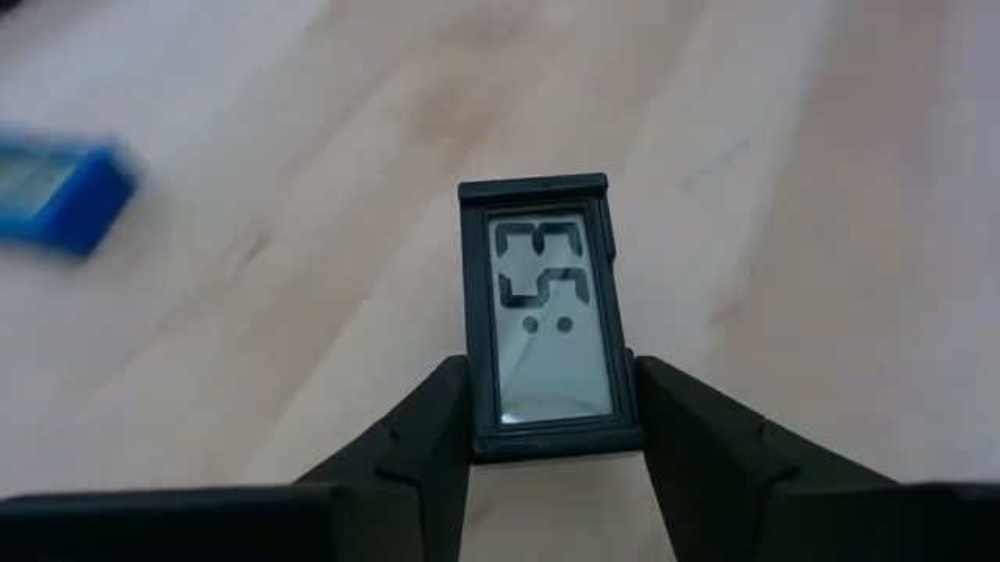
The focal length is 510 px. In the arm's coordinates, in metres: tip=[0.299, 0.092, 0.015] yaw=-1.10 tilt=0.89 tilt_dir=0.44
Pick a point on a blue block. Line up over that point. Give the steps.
Blue block: pixel (67, 184)
Where the gripper would land: (551, 374)
Error right in the image ≈ -0.139 m
Error up in the image ≈ 0.062 m
Image right, in the arm's axes = (cos(yaw), sin(yaw)) = (cos(-1.10), sin(-1.10)) = (0.454, -0.891)
Image up, in the arm's axes = (-sin(yaw), cos(yaw)) = (0.891, 0.454)
Move = error right × image right + error up × image up = -0.139 × (0.454, -0.891) + 0.062 × (0.891, 0.454) = (-0.008, 0.152) m
New position = tip + move = (0.299, 0.092) + (-0.008, 0.152) = (0.291, 0.244) m
Length of the move = √((-0.008)² + 0.152²) = 0.152 m
Lined up already (within 0.02 m)? 0.152 ≥ 0.02, so no
